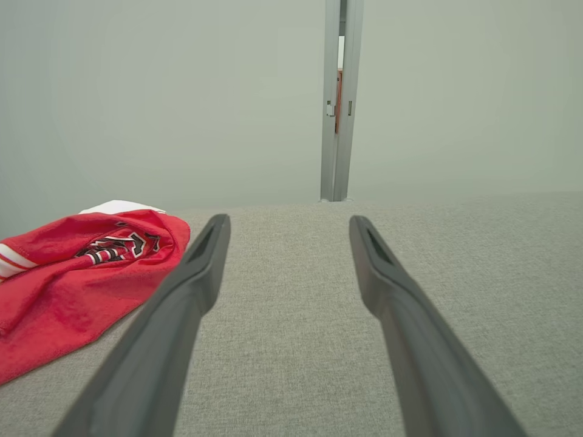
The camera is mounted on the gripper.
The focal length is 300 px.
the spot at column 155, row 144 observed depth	0.724 m
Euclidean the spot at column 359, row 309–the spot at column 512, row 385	0.126 m
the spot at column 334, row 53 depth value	0.673 m
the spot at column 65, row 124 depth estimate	0.678 m
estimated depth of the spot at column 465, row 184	0.869 m
